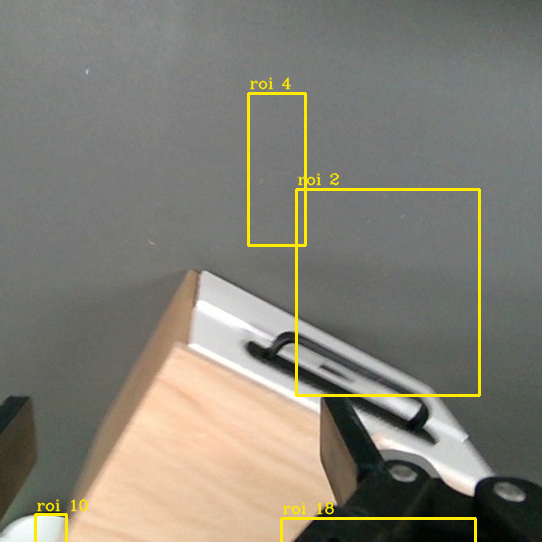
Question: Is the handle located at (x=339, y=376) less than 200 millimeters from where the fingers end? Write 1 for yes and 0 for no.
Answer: 0

